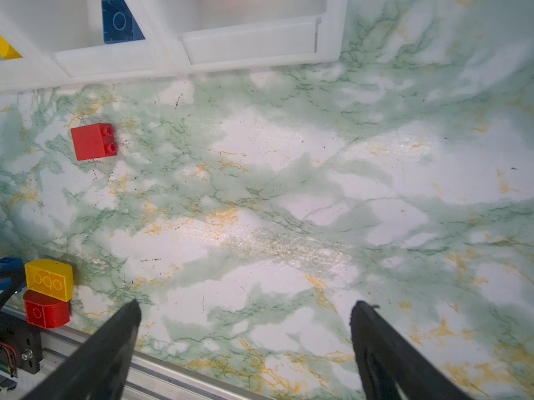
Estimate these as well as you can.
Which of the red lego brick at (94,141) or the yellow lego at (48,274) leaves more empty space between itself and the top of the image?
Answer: The yellow lego.
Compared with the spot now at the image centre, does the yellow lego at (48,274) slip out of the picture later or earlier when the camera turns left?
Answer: Later.
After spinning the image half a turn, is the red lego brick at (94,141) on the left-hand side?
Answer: No.
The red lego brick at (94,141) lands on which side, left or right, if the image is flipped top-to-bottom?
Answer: Left.
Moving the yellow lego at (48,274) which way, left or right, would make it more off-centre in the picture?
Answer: Left.
